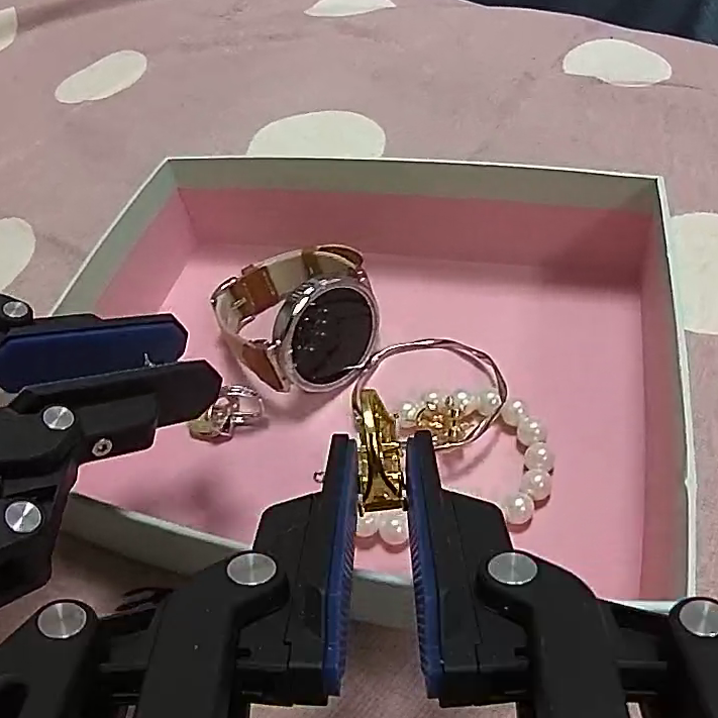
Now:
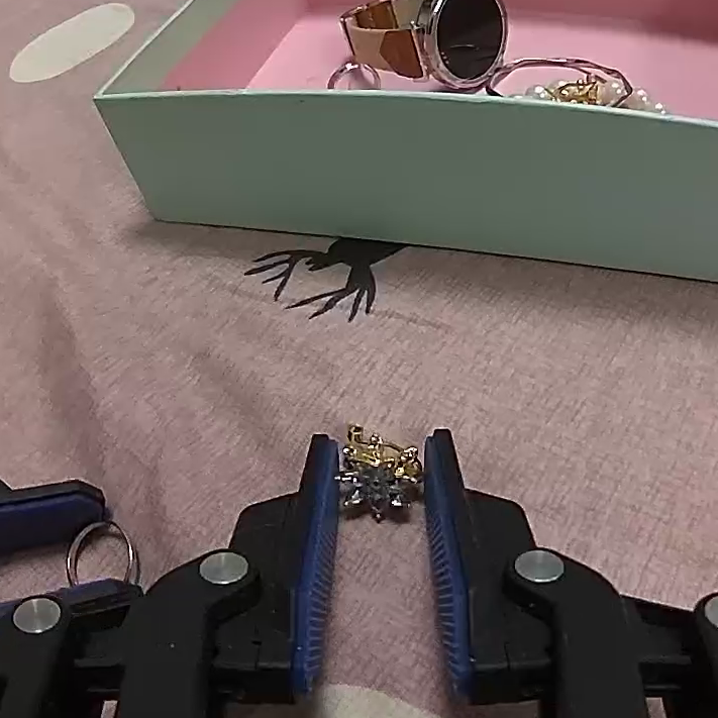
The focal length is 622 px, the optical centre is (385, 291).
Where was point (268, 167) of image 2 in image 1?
[122, 533]
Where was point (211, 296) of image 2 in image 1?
hidden
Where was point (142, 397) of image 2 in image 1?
hidden
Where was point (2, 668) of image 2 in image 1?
on the gripper
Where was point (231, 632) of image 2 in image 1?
on the gripper
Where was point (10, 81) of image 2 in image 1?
out of view
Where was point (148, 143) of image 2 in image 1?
hidden
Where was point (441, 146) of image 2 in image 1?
hidden
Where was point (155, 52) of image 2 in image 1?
hidden
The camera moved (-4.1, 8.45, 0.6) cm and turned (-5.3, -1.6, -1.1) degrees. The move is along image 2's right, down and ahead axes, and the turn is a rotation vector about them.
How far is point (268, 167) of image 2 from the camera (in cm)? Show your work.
Match in image 1: (122, 533)
Lens distortion: too large to triangulate
Estimated depth ≈ 15.7 cm
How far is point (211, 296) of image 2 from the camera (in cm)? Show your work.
Match in image 1: hidden, so can't triangulate
Estimated depth ≈ 16.2 cm
